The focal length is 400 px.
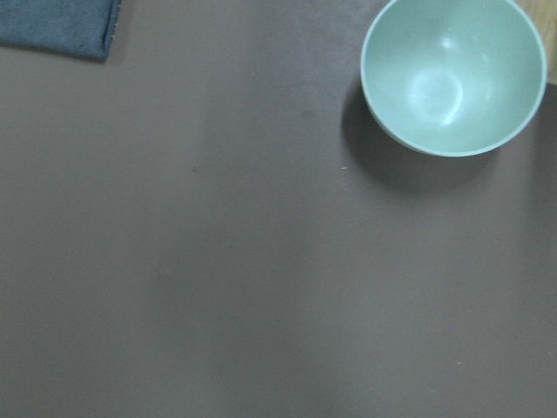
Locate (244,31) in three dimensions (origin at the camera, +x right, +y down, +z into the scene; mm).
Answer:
(-31, -158, 361)

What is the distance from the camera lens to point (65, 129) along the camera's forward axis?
0.368 m

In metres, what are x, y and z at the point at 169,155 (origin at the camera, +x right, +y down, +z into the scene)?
(-0.099, -0.047, 0.360)

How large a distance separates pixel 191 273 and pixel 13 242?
0.167 meters

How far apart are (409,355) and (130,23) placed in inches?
15.07

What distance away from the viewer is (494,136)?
1.003 feet

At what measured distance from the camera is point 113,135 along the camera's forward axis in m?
0.364

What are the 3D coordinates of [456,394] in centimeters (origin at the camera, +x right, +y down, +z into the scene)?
(14.6, 15.4, 33.2)

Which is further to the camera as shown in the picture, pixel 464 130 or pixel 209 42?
pixel 209 42

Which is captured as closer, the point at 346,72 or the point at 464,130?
the point at 464,130

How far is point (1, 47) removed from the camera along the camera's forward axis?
0.377 meters

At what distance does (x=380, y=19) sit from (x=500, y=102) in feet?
0.381

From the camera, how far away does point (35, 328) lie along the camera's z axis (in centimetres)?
36.0

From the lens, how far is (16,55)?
1.230ft

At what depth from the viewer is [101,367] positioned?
0.354 meters

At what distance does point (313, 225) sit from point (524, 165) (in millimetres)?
184

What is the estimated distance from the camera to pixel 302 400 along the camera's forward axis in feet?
1.117

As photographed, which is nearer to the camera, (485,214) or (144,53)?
(485,214)

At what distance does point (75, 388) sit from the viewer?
0.354 meters

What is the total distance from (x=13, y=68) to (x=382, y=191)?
0.358 m

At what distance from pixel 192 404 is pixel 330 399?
11.8 centimetres
